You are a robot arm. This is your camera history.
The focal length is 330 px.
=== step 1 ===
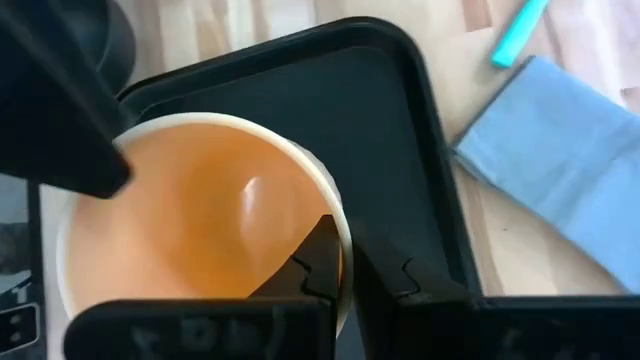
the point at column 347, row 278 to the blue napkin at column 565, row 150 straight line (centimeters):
28.4
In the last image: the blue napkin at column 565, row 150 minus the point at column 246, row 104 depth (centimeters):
-7.7
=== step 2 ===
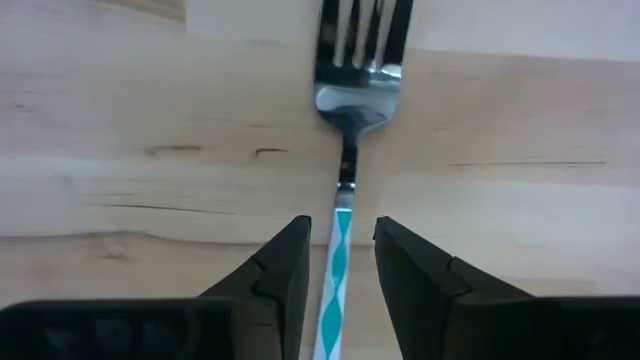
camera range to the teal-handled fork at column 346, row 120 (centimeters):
11.3
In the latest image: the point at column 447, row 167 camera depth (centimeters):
12.3
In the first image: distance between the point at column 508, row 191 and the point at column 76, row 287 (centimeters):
30.3
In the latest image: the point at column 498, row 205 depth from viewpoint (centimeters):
12.8
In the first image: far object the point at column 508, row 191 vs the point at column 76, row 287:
point at column 508, row 191
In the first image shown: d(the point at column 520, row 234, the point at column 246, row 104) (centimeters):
29.8
